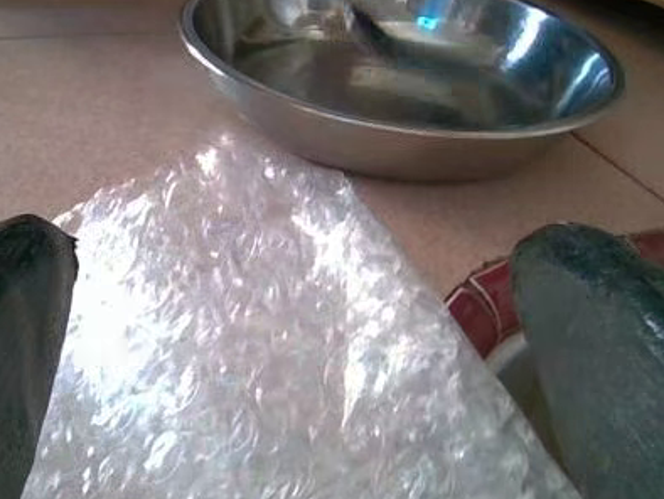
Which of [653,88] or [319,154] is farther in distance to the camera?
[653,88]

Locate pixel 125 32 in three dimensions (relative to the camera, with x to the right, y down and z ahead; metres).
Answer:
(-0.101, -0.106, 0.317)

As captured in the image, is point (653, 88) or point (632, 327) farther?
point (653, 88)

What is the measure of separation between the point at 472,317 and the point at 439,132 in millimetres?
60

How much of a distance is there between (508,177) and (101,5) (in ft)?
0.766

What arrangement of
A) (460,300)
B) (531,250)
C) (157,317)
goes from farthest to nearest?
(460,300) > (157,317) > (531,250)

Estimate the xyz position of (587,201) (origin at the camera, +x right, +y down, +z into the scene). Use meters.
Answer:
(0.088, -0.017, 0.244)

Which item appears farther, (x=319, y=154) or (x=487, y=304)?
(x=319, y=154)

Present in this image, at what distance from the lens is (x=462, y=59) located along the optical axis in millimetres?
301

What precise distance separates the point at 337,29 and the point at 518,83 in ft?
0.284

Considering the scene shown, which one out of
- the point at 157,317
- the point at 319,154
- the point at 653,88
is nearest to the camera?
the point at 157,317

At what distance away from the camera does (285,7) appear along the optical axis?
0.304 meters

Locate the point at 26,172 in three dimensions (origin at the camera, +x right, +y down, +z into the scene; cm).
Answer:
(-10.2, -2.6, 21.4)

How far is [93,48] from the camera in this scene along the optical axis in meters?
0.299

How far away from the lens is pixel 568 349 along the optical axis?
0.287ft

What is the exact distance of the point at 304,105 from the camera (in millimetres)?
205

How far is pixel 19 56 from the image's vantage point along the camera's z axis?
0.934ft

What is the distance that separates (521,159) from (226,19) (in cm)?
13.6

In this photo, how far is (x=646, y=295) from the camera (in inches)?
3.00

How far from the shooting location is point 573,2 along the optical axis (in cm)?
41.4

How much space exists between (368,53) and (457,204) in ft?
0.373

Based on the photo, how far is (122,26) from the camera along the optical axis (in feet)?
1.063

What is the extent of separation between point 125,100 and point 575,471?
22.7 centimetres
